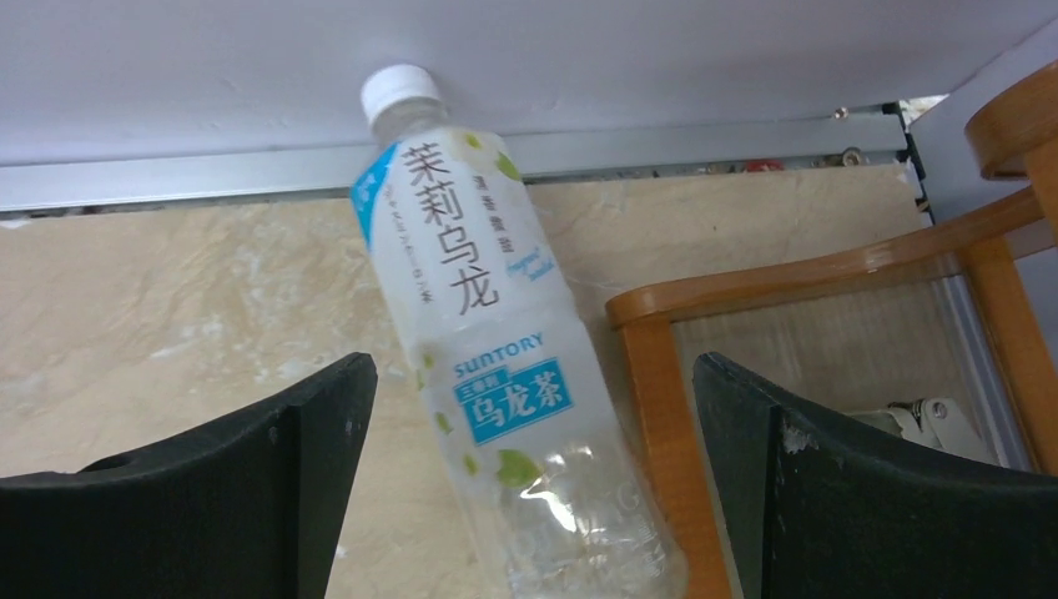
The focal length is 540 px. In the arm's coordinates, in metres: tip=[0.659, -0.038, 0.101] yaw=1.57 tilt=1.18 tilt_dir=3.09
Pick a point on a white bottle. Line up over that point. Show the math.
White bottle: pixel (567, 527)
Where the gripper would land: (528, 373)
Offset right in the picture ~ 0.012 m
Offset up in the picture ~ -0.045 m
Picture right, in the arm's axes = (cos(yaw), sin(yaw)) = (cos(1.57), sin(1.57)) = (0.001, 1.000)
Picture up, in the arm's axes = (-sin(yaw), cos(yaw)) = (-1.000, 0.001)
Move = offset right * picture right + offset up * picture up = 0.012 * (0.001, 1.000) + (-0.045) * (-1.000, 0.001) = (0.045, 0.012) m
Goal = tip + move = (0.659, -0.038) + (0.045, 0.012) = (0.704, -0.026) m
Length of the move = sqrt(0.045**2 + 0.012**2) = 0.047 m
Lined up already (within 0.02 m)? 0.047 >= 0.02, so no
